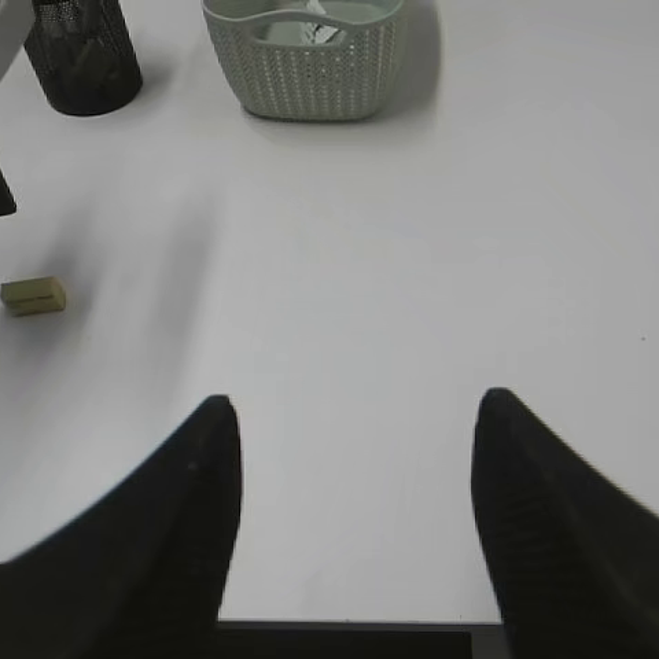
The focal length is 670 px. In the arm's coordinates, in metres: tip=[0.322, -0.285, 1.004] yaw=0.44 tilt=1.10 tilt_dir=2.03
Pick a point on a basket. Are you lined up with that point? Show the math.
Basket: at (302, 62)
Spot straight below the gripper: below the image
Gap right in the image: about -0.039 m
Gap up in the image: about 0.374 m
Image right, in the arm's axes = (cos(yaw), sin(yaw)) = (cos(0.44), sin(0.44)) = (0.905, 0.426)
Image up, in the arm's axes = (-sin(yaw), cos(yaw)) = (-0.426, 0.905)
Move = gap right * image right + gap up * image up = -0.039 * (0.905, 0.426) + 0.374 * (-0.426, 0.905) = (-0.195, 0.322) m
Goal = tip + move = (0.322, -0.285) + (-0.195, 0.322) = (0.127, 0.037) m
Distance to move = sqrt((-0.195)^2 + 0.322^2) = 0.376 m
Lined up (within 0.02 m)? 0.376 >= 0.02, so no
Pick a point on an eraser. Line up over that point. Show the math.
Eraser: at (33, 294)
Spot straight below the gripper: below the image
Gap right in the image: about -0.199 m
Gap up in the image: about 0.206 m
Image right, in the arm's axes = (cos(yaw), sin(yaw)) = (cos(0.44), sin(0.44)) = (0.905, 0.426)
Image up, in the arm's axes = (-sin(yaw), cos(yaw)) = (-0.426, 0.905)
Move = gap right * image right + gap up * image up = -0.199 * (0.905, 0.426) + 0.206 * (-0.426, 0.905) = (-0.268, 0.102) m
Goal = tip + move = (0.322, -0.285) + (-0.268, 0.102) = (0.054, -0.183) m
Distance to move = sqrt((-0.268)^2 + 0.102^2) = 0.287 m
Lined up to begin with (within 0.02 m)? 0.287 >= 0.02, so no
